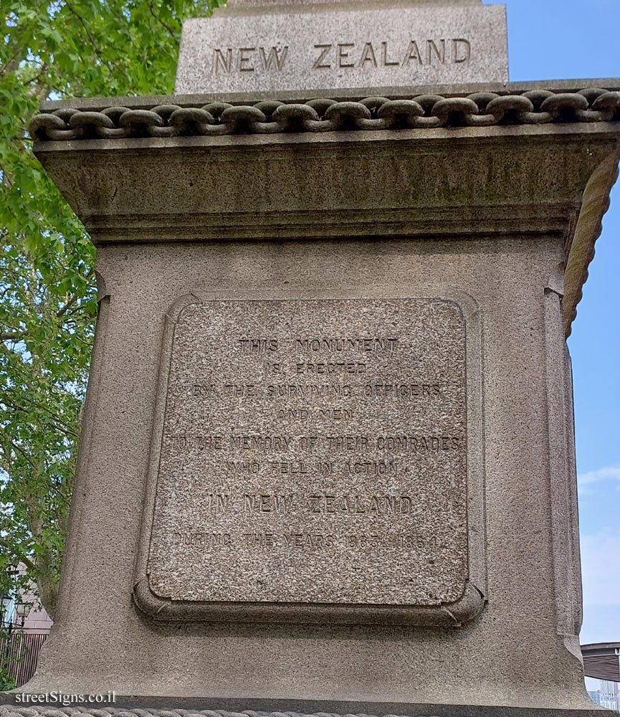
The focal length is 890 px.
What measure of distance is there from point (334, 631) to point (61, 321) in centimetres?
1180

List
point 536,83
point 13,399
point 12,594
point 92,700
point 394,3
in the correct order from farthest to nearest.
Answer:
1. point 12,594
2. point 13,399
3. point 394,3
4. point 536,83
5. point 92,700

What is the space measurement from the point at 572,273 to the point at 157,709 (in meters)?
2.98

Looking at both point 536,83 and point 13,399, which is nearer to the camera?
point 536,83

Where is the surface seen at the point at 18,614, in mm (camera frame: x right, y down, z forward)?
(-9878, 8653, 30031)

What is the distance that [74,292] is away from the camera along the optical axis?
1038cm

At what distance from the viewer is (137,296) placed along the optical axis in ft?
12.9

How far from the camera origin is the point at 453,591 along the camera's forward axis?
3195mm

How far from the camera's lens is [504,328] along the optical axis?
3.64 m

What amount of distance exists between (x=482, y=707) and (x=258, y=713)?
742 mm

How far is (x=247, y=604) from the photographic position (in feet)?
10.7

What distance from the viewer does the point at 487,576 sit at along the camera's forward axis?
324cm

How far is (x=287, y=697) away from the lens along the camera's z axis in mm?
3082

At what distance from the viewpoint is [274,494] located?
3422 mm

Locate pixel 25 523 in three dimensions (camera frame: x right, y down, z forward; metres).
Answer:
(-5.39, 3.12, 16.80)

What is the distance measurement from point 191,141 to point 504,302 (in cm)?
149

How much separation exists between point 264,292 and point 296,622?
1393 millimetres

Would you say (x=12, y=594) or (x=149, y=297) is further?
(x=12, y=594)

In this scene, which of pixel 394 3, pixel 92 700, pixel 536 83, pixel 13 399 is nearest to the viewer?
pixel 92 700

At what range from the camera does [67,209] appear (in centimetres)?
1011

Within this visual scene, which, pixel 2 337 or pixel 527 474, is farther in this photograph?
pixel 2 337

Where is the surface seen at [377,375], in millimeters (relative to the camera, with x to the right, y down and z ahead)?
(273, 68, 3588)

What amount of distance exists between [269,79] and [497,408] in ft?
6.25
